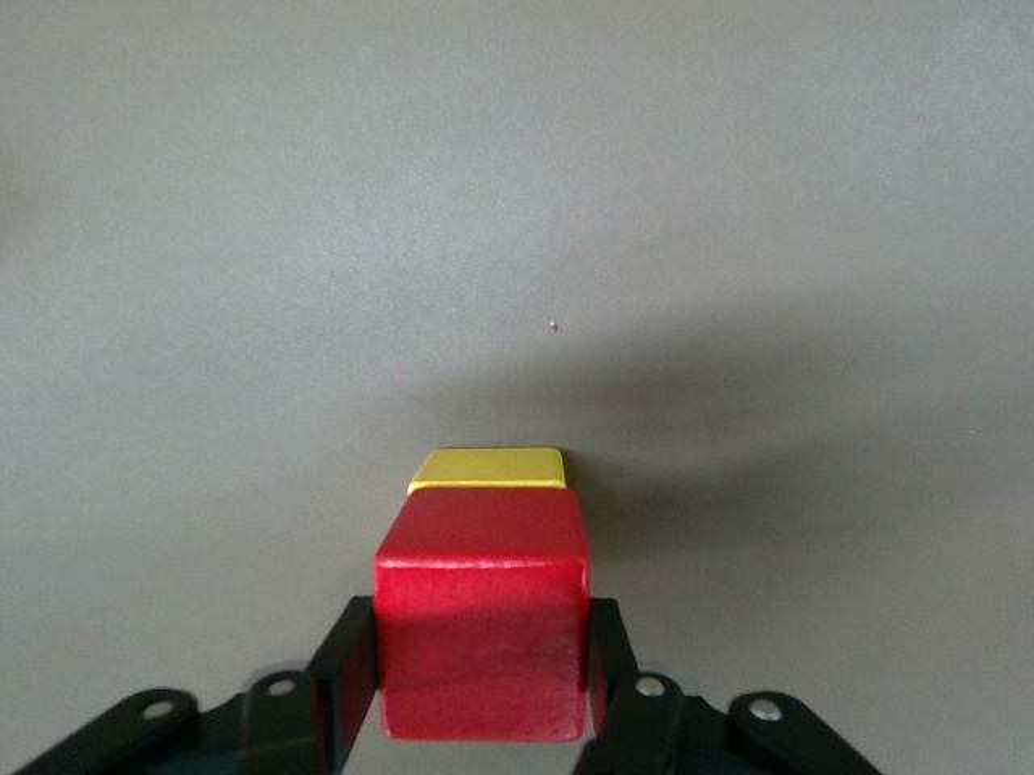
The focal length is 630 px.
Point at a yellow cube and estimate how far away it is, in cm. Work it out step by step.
Location: (487, 469)
Edge pixels: (418, 471), (565, 465)
Span in pixels = √((565 − 418)² + (471 − 465)²) = 147 px
Actual span ≈ 4.8 cm
Distance = focal length × actual span / span in pixels = 630 × 4.8 / 147 = 20.6 cm
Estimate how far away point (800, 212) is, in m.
0.216
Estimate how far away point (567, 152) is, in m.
0.215
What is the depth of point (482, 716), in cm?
14.7
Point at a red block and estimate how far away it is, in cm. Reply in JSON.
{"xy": [482, 614], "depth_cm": 14.2}
